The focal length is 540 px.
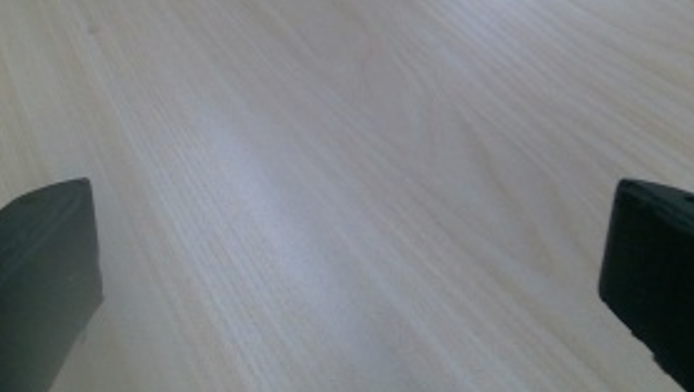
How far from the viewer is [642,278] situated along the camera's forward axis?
8.8 centimetres

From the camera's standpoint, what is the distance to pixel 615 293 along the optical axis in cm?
9.4

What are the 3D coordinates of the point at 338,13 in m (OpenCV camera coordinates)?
(-0.004, -0.088, 0.257)

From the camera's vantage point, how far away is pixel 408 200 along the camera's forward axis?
0.660ft

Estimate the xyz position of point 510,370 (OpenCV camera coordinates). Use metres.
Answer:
(0.048, 0.052, 0.171)

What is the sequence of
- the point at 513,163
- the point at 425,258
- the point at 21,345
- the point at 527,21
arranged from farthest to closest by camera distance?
the point at 527,21
the point at 513,163
the point at 425,258
the point at 21,345

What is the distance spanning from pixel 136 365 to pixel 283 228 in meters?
0.065

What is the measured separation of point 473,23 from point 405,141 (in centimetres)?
8.0

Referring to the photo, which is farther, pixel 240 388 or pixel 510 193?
pixel 510 193

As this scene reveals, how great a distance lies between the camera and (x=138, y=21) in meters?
0.251

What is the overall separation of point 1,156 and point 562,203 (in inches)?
8.52

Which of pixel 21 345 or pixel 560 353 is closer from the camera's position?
pixel 21 345

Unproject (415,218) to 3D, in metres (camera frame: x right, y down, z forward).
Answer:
(0.024, 0.008, 0.197)

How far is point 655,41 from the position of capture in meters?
0.253

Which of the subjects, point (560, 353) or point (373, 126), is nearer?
point (560, 353)

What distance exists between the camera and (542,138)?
220 millimetres

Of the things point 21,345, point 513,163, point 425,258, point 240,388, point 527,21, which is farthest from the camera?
point 527,21

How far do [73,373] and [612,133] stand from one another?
0.699 ft

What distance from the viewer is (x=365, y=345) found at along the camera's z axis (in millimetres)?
172

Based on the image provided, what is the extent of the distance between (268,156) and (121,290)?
7.3cm

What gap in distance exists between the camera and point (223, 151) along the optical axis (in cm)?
21.0

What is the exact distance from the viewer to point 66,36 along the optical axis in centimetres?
24.3

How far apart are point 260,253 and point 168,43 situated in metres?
0.119
